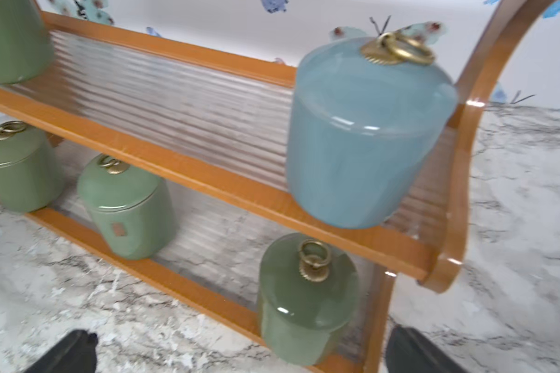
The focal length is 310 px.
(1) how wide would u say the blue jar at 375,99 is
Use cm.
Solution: 6.8 centimetres
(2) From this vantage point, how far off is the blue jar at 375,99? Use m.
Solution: 0.137 metres
